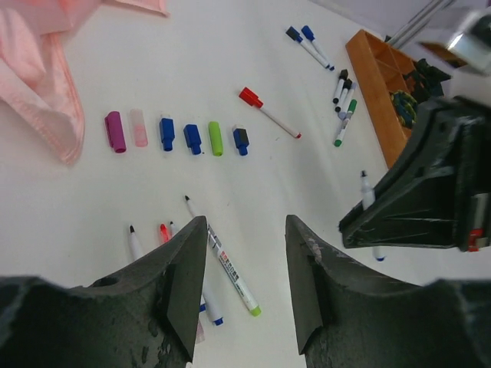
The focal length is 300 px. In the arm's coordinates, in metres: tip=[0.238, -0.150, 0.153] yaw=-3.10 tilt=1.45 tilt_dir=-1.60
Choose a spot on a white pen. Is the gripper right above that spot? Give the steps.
White pen: at (213, 241)
Spot straight below the gripper: (161, 282)
Offset right in the image ≈ 0.043 m
Offset up in the image ≈ 0.043 m
Image right, in the arm's axes = (cos(yaw), sin(yaw)) = (cos(-3.10), sin(-3.10)) = (-0.999, -0.042)
Image up, in the arm's axes = (-sin(yaw), cos(yaw)) = (0.042, -0.999)
Move = offset right × image right + offset up × image up = 0.043 × (-0.999, -0.042) + 0.043 × (0.042, -0.999) = (-0.041, -0.045) m
New position = tip + move = (0.238, -0.150) + (-0.041, -0.045) = (0.197, -0.195) m
Distance to move = √((-0.041)² + (-0.045)²) = 0.061 m
Lined up (within 0.02 m)? 0.061 ≥ 0.02, so no
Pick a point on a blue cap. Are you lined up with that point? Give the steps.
Blue cap: at (167, 136)
Spot straight below the gripper: (161, 282)
Offset right in the image ≈ -0.020 m
Offset up in the image ≈ 0.144 m
Image right, in the arm's axes = (cos(yaw), sin(yaw)) = (cos(-3.10), sin(-3.10)) = (-0.999, -0.042)
Image up, in the arm's axes = (-sin(yaw), cos(yaw)) = (0.042, -0.999)
Move = offset right × image right + offset up × image up = -0.020 × (-0.999, -0.042) + 0.144 × (0.042, -0.999) = (0.026, -0.143) m
New position = tip + move = (0.238, -0.150) + (0.026, -0.143) = (0.264, -0.293) m
Distance to move = √(0.026² + (-0.143)²) = 0.145 m
Lined up (within 0.02 m)? 0.145 ≥ 0.02, so no
